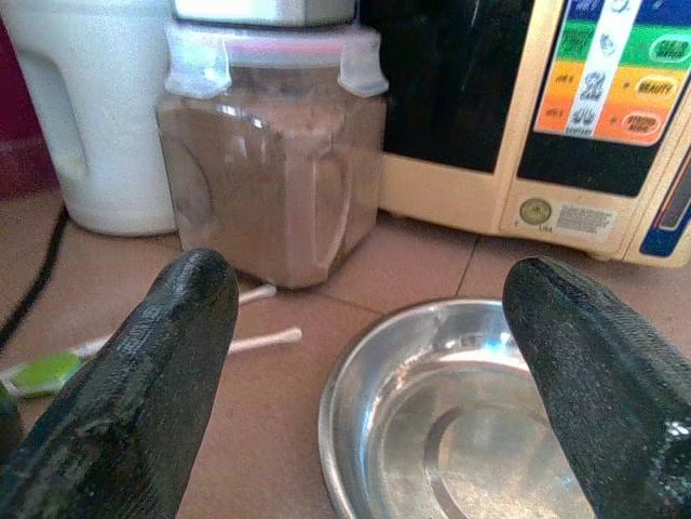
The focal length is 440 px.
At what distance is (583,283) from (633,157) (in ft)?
0.73

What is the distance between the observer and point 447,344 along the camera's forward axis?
23.0 centimetres

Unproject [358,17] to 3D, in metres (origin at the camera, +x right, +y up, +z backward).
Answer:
(0.006, 0.157, -0.277)

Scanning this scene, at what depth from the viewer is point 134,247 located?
0.32 m

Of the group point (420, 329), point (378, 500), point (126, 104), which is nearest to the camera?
point (378, 500)

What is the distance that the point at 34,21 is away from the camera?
0.822ft

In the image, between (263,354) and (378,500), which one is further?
(263,354)

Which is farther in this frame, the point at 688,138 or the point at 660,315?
the point at 660,315

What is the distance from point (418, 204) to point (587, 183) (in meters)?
0.11

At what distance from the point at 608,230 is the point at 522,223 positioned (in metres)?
0.05

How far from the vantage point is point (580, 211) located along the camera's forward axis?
0.28 m

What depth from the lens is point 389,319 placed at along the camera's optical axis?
22.0cm

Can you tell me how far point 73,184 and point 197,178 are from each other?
0.413 feet

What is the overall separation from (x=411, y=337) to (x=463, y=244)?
13.9cm

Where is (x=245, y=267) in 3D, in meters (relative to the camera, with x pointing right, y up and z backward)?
(-0.065, -0.004, -0.271)

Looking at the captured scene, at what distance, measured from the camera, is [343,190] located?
0.840 ft

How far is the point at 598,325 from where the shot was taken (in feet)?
0.23

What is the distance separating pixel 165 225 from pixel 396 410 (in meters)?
0.22

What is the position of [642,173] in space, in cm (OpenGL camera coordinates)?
(17.7, 5.2, -25.8)

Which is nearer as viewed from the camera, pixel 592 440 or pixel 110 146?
pixel 592 440

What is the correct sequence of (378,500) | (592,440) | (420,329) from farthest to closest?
(420,329) → (378,500) → (592,440)

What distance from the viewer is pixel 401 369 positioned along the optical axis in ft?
0.71

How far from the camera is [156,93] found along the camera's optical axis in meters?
0.27
